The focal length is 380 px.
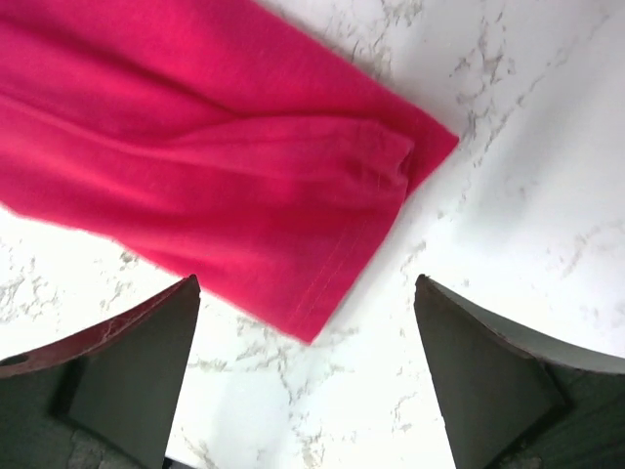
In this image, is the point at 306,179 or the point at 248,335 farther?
the point at 248,335

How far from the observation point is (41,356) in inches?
3.09

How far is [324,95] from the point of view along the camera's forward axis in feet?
0.51

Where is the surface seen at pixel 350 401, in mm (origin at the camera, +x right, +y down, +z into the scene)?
(27, 114, 261)

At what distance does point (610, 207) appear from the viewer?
0.16m

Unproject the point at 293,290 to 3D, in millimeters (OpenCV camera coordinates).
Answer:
(-9, 29, 204)

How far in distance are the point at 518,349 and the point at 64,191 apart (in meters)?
0.21

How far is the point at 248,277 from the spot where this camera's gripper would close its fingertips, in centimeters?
6.1

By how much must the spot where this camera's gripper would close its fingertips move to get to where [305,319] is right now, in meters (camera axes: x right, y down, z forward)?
(-0.001, 0.027, 0.065)

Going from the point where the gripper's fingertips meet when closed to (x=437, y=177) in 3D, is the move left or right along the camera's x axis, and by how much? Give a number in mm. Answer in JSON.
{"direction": "right", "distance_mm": 58}

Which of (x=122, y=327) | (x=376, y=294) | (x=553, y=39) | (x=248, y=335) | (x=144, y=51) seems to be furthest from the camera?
(x=248, y=335)

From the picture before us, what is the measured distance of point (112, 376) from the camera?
8.5 centimetres

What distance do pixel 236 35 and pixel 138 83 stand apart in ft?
0.16

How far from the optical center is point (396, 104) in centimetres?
15.2

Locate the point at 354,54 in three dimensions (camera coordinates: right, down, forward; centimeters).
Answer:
(1.7, -7.2, 15.2)

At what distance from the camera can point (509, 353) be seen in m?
0.08

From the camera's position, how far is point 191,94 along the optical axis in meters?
0.17

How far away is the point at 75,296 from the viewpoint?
0.27m

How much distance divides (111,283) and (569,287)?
266mm

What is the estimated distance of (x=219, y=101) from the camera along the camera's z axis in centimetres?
16.3

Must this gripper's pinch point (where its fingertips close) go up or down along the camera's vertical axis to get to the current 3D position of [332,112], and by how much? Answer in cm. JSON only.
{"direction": "up", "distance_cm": 7.1}

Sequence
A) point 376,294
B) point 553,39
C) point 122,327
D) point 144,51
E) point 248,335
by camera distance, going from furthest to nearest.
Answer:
point 248,335 → point 376,294 → point 144,51 → point 553,39 → point 122,327

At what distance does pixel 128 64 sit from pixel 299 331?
0.516 feet

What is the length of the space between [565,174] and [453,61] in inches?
2.67

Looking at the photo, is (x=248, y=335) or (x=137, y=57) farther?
(x=248, y=335)

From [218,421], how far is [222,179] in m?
0.22

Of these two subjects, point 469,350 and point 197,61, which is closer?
point 469,350
